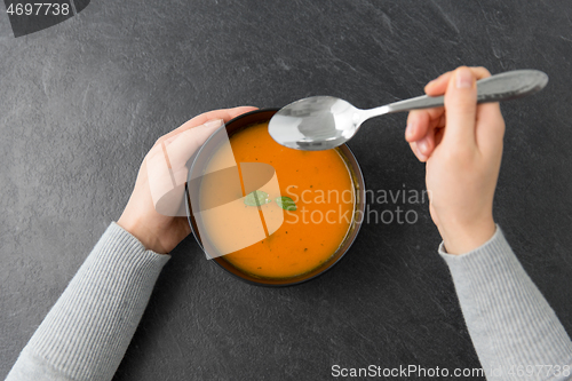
Q1. How far back from the lens is the metal spoon @ [348, 118]?
A1. 34.5 cm

Q2. How far back from the lens is the spoon handle @ [484, 90]?
A2. 29.3 cm

Q3. How far back from the lens is the bowl rim @ [276, 284]?
A3. 35.1 cm

Q4. How far back from the lens is the orange pumpkin cream soup @ [291, 201]?
A4. 35.8 cm

Q5. How far back from the lens is the spot at [76, 110]?
A5. 42.4 cm

Q6. How far back from the lens is the spot at [98, 42]?
A6. 42.8 cm

Q7. How far is the orange pumpkin cream soup @ [291, 201] to the spot at [324, 25]?
A7. 17.8 cm

